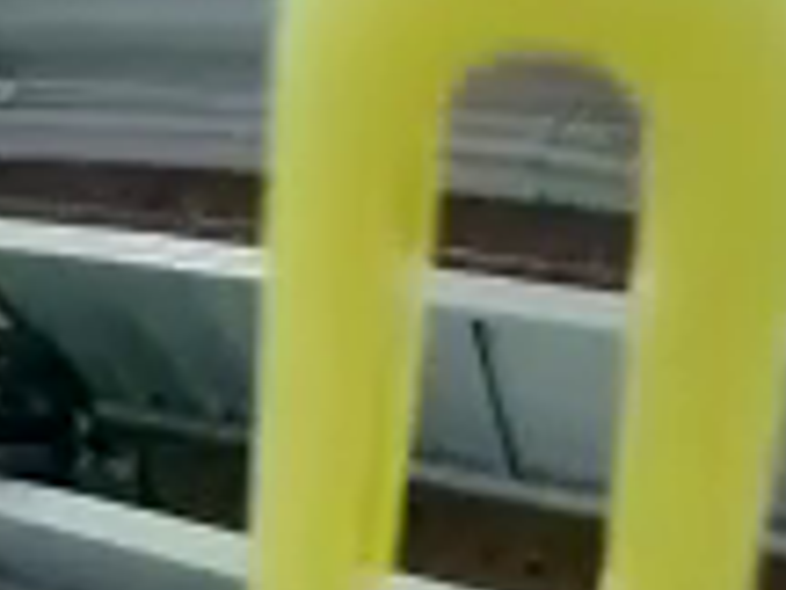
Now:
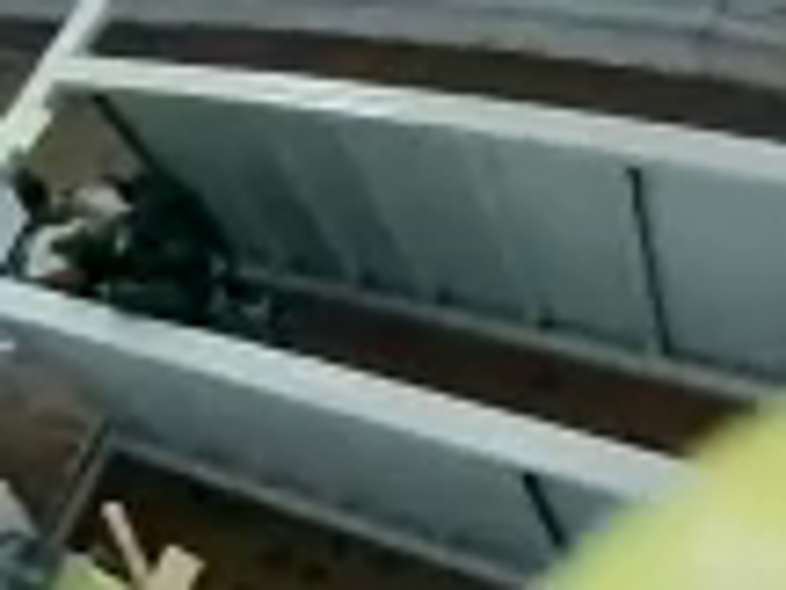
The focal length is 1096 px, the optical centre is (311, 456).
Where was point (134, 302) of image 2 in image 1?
[2, 464]
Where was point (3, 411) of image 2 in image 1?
out of view
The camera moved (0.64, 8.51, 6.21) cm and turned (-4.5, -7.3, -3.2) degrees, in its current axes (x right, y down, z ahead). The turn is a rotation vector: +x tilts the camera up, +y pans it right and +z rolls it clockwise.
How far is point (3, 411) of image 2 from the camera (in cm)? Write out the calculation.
Same point in image 1: out of view, so can't triangulate
Estimated depth: about 235.2 cm
